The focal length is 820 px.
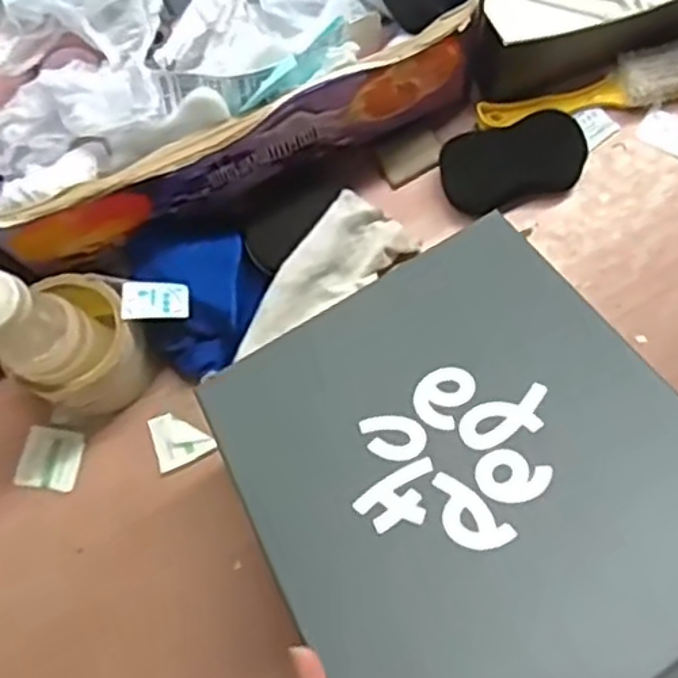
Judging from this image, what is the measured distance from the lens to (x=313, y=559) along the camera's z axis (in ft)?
1.503

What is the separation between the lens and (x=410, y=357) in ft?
1.727

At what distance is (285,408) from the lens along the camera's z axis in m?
0.514

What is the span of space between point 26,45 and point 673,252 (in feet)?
1.707

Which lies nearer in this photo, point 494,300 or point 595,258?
point 494,300

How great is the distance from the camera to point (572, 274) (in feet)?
2.182

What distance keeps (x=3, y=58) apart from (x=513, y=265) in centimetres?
36.9

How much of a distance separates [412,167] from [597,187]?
0.163m

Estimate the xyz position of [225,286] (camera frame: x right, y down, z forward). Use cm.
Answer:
(-8.7, -4.3, 65.8)

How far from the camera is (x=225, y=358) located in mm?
649

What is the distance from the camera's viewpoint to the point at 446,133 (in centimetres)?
69.7

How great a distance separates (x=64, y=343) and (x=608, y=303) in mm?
414

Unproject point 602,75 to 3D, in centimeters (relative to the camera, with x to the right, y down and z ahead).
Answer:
(23.6, -23.6, 69.0)

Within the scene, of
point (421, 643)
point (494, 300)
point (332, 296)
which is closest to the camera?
point (421, 643)

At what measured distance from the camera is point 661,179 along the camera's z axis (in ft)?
2.219

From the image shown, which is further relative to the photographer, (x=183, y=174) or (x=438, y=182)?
(x=438, y=182)

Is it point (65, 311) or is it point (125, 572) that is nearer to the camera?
point (65, 311)

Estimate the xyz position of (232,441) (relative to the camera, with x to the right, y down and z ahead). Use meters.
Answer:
(-0.062, 0.060, 0.511)

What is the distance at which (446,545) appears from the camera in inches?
17.29

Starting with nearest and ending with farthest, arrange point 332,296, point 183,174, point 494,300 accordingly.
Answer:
point 494,300 → point 183,174 → point 332,296

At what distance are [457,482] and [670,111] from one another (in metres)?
0.435

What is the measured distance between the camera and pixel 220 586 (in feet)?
2.131

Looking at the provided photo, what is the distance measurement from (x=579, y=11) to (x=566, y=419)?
44.4 cm
